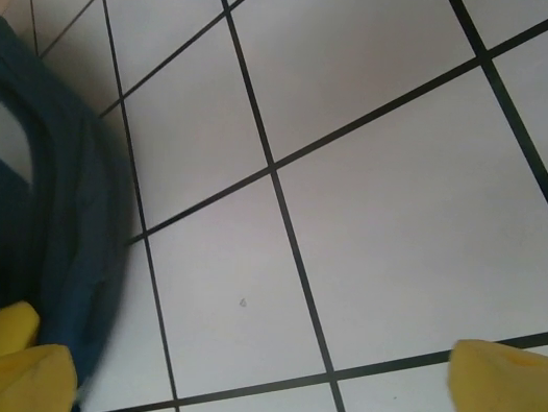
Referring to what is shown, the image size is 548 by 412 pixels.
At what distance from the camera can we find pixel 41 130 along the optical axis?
0.234 meters

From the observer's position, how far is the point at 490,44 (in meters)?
0.158

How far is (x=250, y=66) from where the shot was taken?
0.221m

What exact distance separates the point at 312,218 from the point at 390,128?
0.169 feet

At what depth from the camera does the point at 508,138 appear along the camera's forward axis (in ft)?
0.497

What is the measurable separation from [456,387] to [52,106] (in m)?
0.249

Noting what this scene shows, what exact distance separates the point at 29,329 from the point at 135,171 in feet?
0.371

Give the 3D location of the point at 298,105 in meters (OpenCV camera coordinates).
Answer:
(0.012, -0.049, 0.202)

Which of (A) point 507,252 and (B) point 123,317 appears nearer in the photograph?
(A) point 507,252

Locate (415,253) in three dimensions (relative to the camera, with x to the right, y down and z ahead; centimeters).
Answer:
(5.5, 1.9, 16.5)

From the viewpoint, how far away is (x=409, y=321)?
16.3cm

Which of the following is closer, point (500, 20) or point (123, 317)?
point (500, 20)

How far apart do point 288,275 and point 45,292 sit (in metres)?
0.152

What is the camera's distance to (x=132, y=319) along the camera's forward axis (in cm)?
25.2

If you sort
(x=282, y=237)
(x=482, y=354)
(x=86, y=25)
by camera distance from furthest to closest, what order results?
1. (x=86, y=25)
2. (x=282, y=237)
3. (x=482, y=354)

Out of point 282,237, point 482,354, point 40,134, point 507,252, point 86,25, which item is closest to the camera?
point 482,354

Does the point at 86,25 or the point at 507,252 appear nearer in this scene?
the point at 507,252

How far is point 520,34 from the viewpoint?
0.153m

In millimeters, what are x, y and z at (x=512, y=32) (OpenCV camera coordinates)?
(87, -63, 154)

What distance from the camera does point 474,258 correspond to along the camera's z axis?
6.03 inches

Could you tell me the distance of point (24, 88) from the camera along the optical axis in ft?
0.825

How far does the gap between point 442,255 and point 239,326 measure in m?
0.104

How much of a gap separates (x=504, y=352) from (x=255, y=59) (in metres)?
0.181
